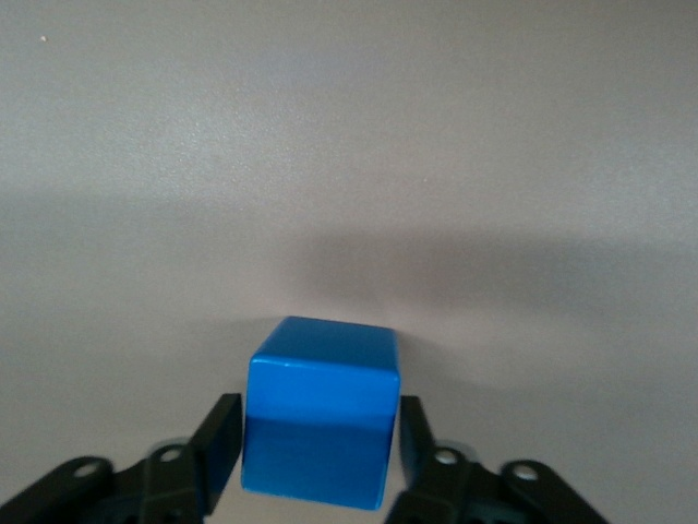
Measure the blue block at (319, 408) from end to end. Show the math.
Real size: about 6.3 cm
Edge pixels: (307, 499), (332, 322)
Size in the image = sqrt((332 - 307)^2 + (499 - 322)^2) = 179 px
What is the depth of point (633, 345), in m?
0.172
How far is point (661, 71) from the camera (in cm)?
15.8
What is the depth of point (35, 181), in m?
0.178
